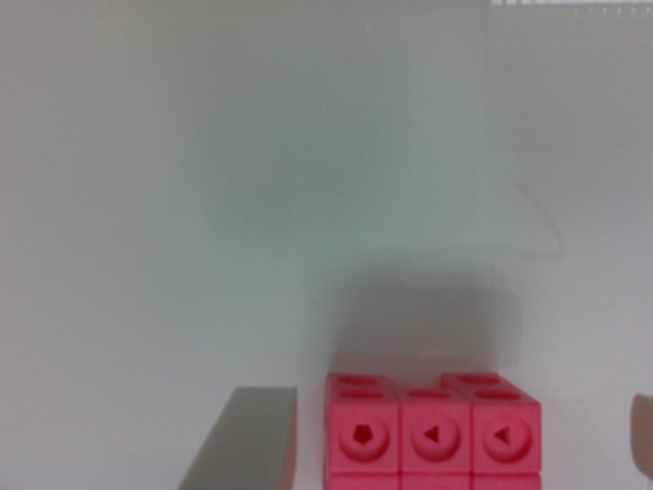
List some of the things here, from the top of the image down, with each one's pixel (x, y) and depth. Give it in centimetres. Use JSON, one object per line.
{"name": "red plastic block", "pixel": [460, 382], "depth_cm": 18.9}
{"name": "red plastic block", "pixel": [362, 411], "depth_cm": 16.4}
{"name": "red plastic block", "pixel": [505, 421], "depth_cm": 16.5}
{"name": "red plastic block", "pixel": [435, 425], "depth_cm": 16.6}

